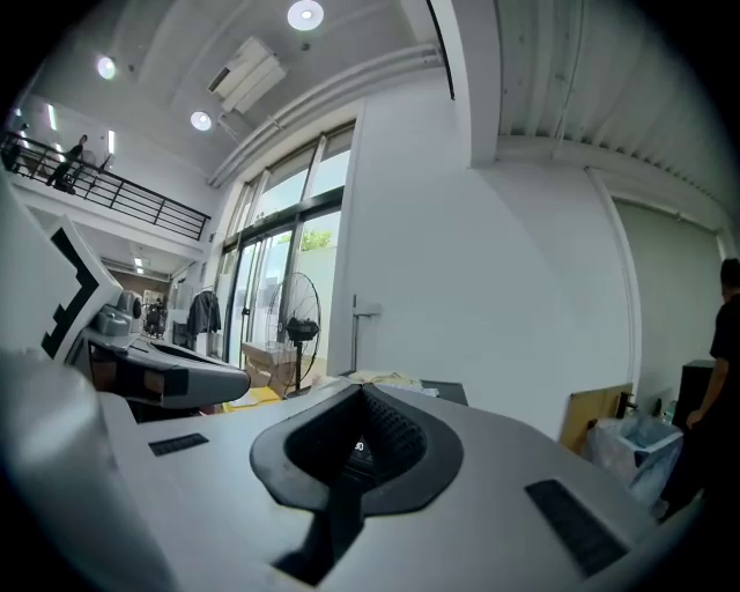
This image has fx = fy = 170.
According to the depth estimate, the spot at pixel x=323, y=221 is one hundred ninety-two centimetres from the camera.
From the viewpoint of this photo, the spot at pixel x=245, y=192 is three hundred seven centimetres away.
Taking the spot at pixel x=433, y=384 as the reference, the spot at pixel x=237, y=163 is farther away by one hundred ninety centimetres.
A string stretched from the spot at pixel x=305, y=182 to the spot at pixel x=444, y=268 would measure two hundred twenty-one centimetres.
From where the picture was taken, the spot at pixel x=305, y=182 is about two hundred ten centimetres away.
